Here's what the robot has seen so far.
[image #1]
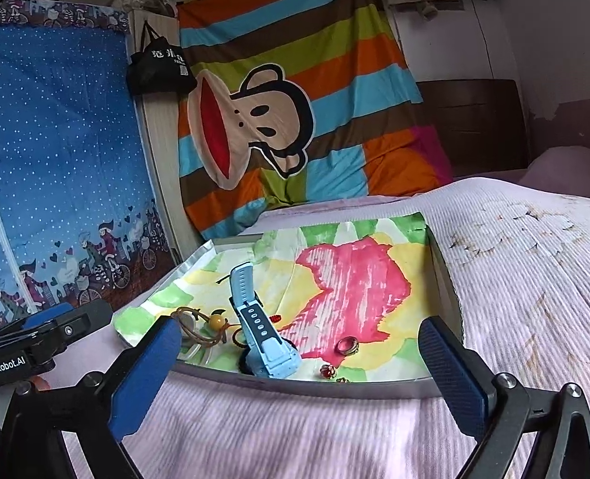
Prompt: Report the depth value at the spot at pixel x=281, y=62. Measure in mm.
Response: The spot at pixel x=281, y=62 sits 1391 millimetres from the camera.

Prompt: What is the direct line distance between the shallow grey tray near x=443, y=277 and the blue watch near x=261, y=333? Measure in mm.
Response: The shallow grey tray near x=443, y=277 and the blue watch near x=261, y=333 are 195 millimetres apart.

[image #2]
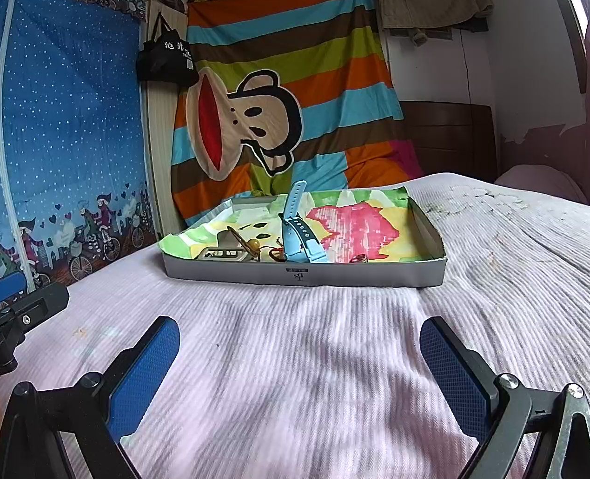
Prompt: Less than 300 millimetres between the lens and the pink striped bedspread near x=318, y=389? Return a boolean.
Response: True

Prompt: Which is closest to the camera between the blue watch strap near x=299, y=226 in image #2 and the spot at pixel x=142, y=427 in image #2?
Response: Comparing the blue watch strap near x=299, y=226 in image #2 and the spot at pixel x=142, y=427 in image #2, the smaller distance from the camera belongs to the spot at pixel x=142, y=427 in image #2.

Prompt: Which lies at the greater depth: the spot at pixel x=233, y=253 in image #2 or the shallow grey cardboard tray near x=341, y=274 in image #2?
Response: For the spot at pixel x=233, y=253 in image #2 versus the shallow grey cardboard tray near x=341, y=274 in image #2, the deeper object is the spot at pixel x=233, y=253 in image #2.

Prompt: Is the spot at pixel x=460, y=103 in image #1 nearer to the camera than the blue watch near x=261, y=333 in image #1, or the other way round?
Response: Comparing the blue watch near x=261, y=333 in image #1 with the spot at pixel x=460, y=103 in image #1, the nearer to the camera is the blue watch near x=261, y=333 in image #1.

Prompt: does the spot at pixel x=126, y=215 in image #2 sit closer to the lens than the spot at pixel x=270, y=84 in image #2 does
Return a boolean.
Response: True

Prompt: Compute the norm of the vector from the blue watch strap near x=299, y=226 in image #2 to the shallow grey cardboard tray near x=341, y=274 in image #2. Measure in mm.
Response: A straight line from the blue watch strap near x=299, y=226 in image #2 to the shallow grey cardboard tray near x=341, y=274 in image #2 would be 74 millimetres long.

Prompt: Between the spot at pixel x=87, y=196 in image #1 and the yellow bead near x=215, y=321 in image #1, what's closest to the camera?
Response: Looking at the spot at pixel x=87, y=196 in image #1 and the yellow bead near x=215, y=321 in image #1, what sits nearer the lens is the yellow bead near x=215, y=321 in image #1.

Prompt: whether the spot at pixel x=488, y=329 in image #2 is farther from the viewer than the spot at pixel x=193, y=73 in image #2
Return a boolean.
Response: False

